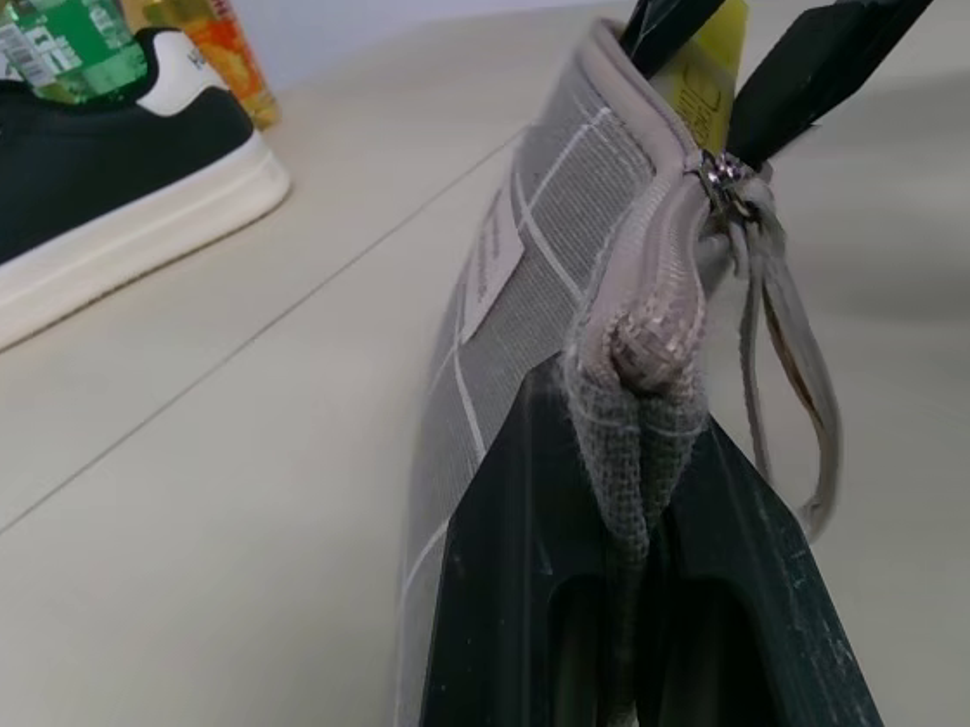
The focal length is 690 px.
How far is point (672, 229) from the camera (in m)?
0.075
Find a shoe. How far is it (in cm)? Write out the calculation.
Position in the image: (99, 191)
Edges: (47, 101), (137, 275)
Size in the image = sqrt((137 - 47)^2 + (275 - 101)^2) = 196 px
True size: about 9.5 cm
Distance = focal length * true size / size in the image = 690 * 9.5 / 196 = 33.4 cm
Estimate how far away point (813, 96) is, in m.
0.158
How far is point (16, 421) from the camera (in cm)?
28.2
